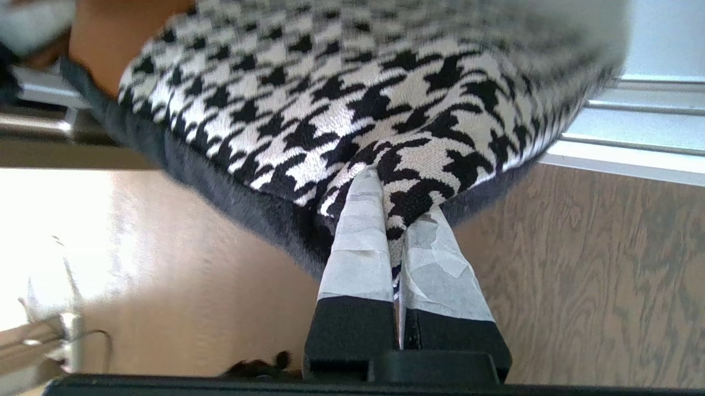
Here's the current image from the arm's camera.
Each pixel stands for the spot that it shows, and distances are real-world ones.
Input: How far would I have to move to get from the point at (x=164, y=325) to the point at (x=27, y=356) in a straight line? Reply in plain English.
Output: Best guess: 25.1 inches.
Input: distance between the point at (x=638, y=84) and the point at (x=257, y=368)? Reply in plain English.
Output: About 25.6 inches apart.
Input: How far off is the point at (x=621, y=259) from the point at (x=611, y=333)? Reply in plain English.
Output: Around 4.0 inches, point to point.
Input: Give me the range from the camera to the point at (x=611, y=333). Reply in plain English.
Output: Its depth is about 18.6 inches.
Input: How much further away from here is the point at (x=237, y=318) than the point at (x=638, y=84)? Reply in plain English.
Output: The point at (x=237, y=318) is 17.8 inches farther back.
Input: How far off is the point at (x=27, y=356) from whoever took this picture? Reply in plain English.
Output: 47.3 inches or so.
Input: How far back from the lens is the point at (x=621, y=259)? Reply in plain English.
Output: Around 18.2 inches.
